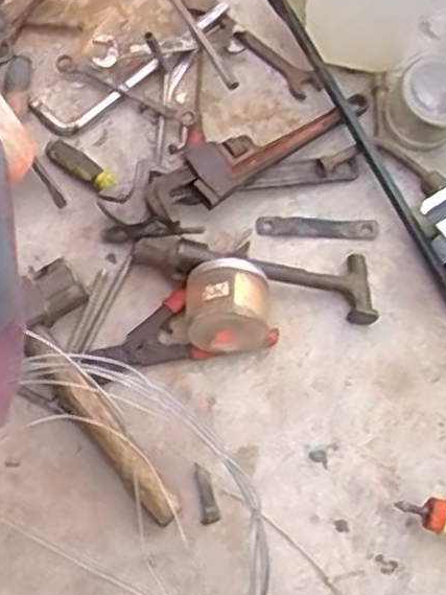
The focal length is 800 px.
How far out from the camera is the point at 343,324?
2.765 ft

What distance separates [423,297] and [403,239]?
0.212 feet

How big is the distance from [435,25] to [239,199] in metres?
0.327

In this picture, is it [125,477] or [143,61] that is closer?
[125,477]

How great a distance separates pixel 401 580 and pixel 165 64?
60.1 centimetres

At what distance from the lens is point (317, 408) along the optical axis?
827 mm

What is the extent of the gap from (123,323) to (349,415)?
0.253m

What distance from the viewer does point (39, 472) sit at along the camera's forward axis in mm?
793

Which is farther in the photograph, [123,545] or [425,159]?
[425,159]

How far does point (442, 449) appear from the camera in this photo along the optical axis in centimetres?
81.7

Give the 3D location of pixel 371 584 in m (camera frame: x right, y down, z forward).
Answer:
(0.143, 0.277, 0.779)

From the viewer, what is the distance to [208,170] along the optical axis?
825 mm

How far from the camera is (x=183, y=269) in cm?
81.5

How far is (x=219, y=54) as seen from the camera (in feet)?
2.951

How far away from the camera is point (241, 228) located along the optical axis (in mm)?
876

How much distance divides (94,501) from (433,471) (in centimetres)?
34.0

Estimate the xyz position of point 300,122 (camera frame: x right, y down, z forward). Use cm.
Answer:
(8.5, -19.5, 89.7)

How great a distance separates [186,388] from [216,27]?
1.349 feet

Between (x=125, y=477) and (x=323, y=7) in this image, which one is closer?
(x=125, y=477)

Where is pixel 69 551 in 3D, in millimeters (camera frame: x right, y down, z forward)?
(-148, 245, 760)

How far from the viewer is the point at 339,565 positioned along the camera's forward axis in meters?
0.783
